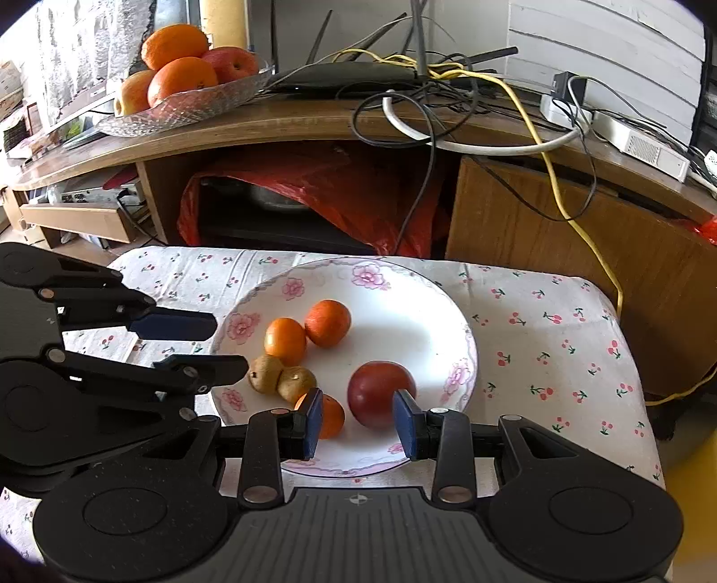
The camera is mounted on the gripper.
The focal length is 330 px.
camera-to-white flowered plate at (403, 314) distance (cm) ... 26
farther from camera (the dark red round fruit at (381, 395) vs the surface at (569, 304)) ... surface at (569, 304)
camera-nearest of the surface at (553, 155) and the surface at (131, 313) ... surface at (131, 313)
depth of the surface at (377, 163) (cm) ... 41
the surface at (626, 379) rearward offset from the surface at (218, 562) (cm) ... 17
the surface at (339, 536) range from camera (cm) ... 5
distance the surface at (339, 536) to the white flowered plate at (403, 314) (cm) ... 22
